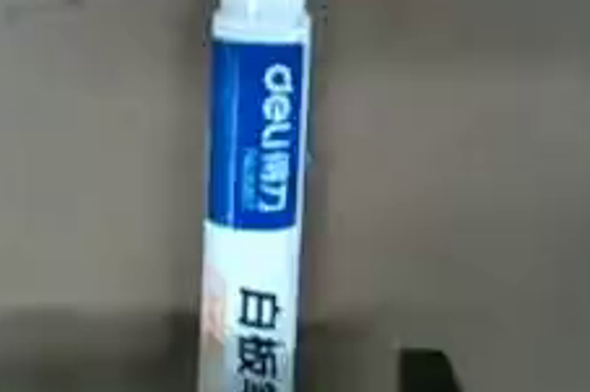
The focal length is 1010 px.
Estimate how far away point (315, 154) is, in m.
0.160
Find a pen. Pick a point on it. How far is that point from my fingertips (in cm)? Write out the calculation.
Where the fingertips would meet: at (195, 388), depth ≈ 15.6 cm
Pen: at (250, 281), depth ≈ 14.8 cm
Ahead = object depth − fingertip depth = 14.8 − 15.6 = -0.8 cm
Right of the fingertips ≈ 0.9 cm
Down from the fingertips ≈ -1.8 cm
Total distance = √(ahead² + right² + down²) = √((-0.8)² + 0.9² + (-1.8)²) = 2.2 cm
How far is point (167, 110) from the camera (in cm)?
15.9
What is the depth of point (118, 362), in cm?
16.4
